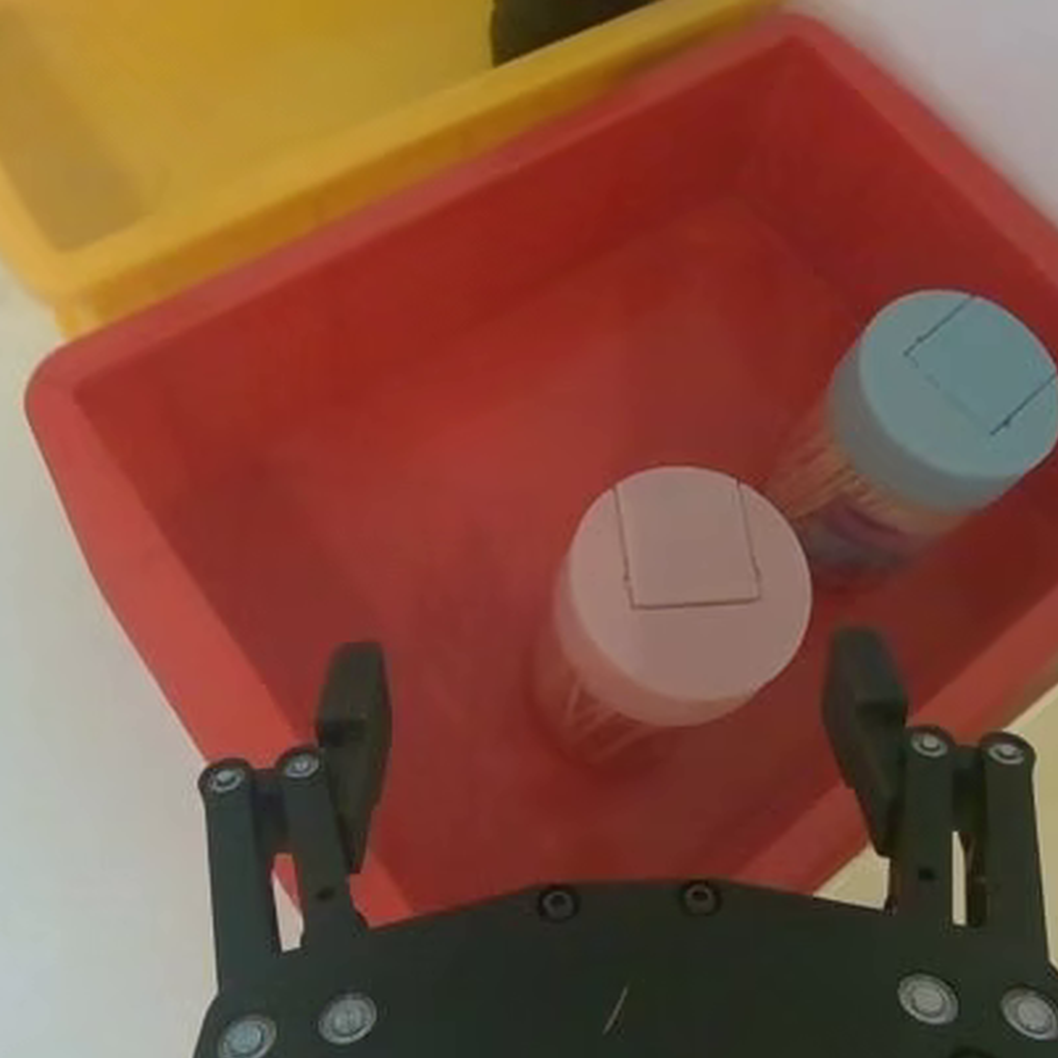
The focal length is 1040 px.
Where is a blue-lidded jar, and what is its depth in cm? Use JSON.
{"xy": [938, 409], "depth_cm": 23.0}
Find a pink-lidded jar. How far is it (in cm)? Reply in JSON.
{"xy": [680, 617], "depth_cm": 20.1}
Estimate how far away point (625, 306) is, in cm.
32.6
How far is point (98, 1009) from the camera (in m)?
0.24
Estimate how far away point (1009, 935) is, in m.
0.12
